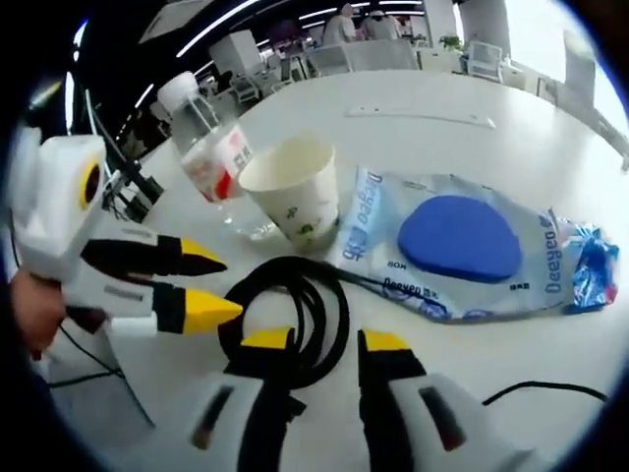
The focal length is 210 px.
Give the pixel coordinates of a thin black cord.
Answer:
(532, 384)

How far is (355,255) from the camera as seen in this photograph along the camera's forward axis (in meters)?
0.156

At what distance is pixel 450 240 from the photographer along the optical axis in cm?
13.8

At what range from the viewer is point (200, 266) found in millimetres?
142

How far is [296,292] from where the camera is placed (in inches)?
6.22

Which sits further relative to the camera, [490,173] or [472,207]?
[490,173]

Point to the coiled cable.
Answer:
(285, 315)

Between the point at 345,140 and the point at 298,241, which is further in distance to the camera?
the point at 345,140

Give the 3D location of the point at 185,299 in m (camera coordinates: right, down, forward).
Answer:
(-0.082, 0.036, 0.099)

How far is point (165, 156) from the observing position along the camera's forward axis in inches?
52.54

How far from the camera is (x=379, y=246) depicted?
6.22 inches

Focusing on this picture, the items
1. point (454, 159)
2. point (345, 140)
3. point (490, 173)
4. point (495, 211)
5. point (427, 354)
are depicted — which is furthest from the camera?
point (345, 140)

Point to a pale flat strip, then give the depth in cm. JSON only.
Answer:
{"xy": [423, 116], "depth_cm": 29.2}

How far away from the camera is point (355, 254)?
157mm

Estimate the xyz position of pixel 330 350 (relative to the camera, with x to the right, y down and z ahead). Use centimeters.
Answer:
(0.5, 7.3, 12.2)

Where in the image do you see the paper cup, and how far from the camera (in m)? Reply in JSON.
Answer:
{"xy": [290, 188], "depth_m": 0.117}

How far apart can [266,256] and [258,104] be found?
746 millimetres

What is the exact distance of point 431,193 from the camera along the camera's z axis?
0.550 ft

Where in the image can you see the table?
(550, 147)

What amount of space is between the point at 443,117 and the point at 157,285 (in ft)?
1.453

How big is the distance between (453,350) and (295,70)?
11.600ft
